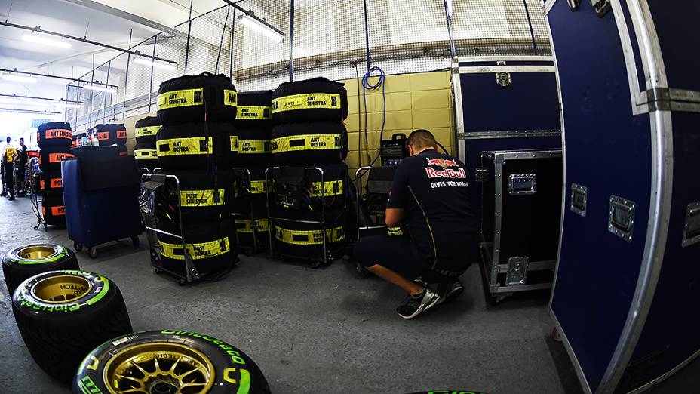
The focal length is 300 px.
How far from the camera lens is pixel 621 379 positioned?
1034mm

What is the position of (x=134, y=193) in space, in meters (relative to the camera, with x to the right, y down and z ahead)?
(-2.52, -0.04, 3.50)

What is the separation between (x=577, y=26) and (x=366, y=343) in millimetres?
1757

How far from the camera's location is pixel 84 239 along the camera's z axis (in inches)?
126

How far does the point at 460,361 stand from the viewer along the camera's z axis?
150 centimetres

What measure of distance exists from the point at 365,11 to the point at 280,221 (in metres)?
3.87

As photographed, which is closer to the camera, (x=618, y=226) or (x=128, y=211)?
(x=618, y=226)

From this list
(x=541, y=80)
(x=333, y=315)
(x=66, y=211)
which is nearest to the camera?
(x=333, y=315)

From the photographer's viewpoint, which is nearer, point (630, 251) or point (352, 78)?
point (630, 251)

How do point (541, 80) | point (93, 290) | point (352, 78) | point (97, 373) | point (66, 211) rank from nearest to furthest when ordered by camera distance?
point (97, 373) → point (93, 290) → point (541, 80) → point (66, 211) → point (352, 78)

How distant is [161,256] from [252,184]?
3.58ft

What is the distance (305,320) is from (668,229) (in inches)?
69.2

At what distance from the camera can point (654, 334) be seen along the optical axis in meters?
1.02

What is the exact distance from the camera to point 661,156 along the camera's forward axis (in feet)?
2.74

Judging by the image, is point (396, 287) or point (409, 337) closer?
point (409, 337)

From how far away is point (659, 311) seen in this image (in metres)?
0.99

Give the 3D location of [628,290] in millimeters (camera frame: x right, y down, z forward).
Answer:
(896, 300, 964)

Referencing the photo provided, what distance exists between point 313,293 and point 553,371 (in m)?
1.53

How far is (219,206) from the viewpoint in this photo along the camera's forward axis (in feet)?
8.39

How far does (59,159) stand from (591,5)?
6248 mm

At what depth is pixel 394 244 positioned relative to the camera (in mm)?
2006

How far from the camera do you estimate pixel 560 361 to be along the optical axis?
4.76 feet

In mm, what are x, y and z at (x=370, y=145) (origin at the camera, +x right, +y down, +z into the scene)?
(301, -749, 4344)
